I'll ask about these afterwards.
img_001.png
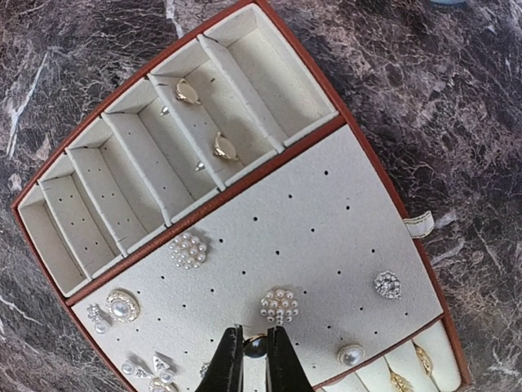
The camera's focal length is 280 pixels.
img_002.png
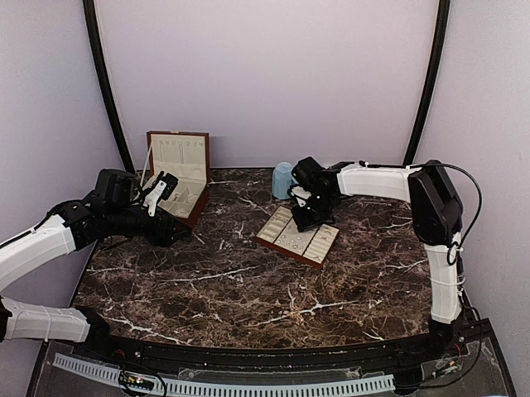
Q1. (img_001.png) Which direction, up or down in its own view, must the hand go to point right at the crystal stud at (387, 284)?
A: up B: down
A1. A: up

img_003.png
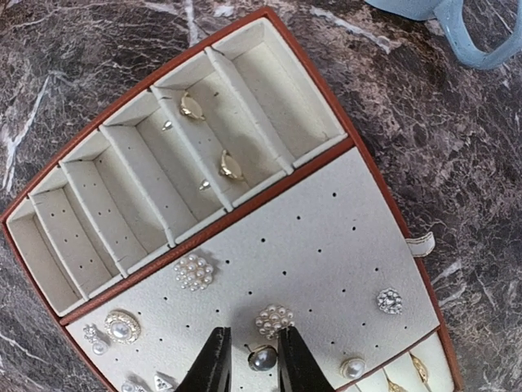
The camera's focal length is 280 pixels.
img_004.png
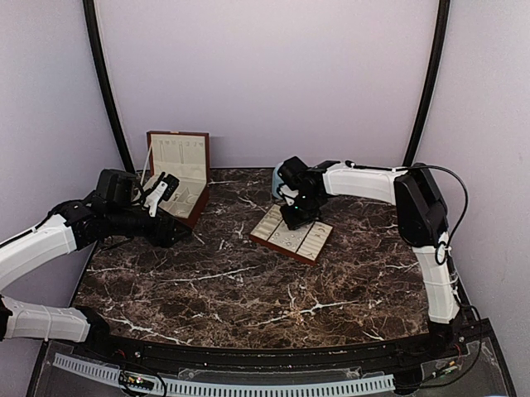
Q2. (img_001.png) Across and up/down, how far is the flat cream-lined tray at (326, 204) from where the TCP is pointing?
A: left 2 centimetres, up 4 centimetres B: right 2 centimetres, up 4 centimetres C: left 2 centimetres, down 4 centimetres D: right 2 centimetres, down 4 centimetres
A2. B: right 2 centimetres, up 4 centimetres

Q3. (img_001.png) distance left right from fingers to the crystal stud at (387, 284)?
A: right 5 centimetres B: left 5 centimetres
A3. A: right 5 centimetres

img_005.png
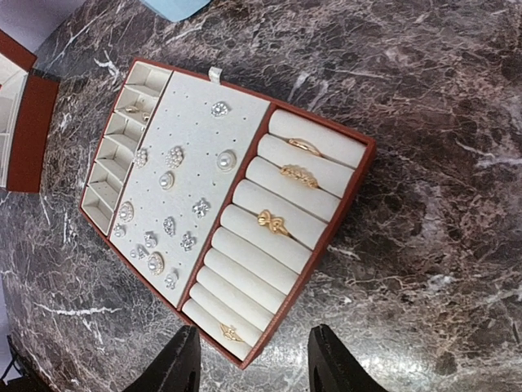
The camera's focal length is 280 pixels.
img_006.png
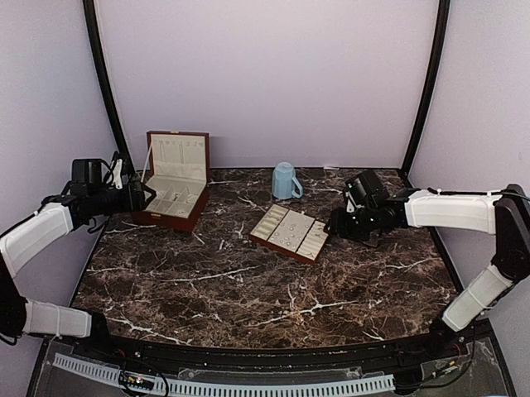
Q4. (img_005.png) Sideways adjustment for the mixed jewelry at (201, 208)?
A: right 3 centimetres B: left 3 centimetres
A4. B: left 3 centimetres

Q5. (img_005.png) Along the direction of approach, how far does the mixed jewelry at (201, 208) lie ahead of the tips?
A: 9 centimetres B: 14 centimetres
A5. A: 9 centimetres

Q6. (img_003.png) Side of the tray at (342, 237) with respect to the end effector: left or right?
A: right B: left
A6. A: right

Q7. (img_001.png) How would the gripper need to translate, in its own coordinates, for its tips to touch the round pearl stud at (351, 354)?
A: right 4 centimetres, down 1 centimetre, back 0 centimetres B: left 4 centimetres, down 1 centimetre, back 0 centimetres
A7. A: right 4 centimetres, down 1 centimetre, back 0 centimetres

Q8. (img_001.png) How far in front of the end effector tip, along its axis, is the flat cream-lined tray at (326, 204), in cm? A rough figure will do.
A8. 2 centimetres

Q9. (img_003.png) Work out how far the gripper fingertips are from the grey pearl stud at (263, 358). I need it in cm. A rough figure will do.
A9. 1 centimetre

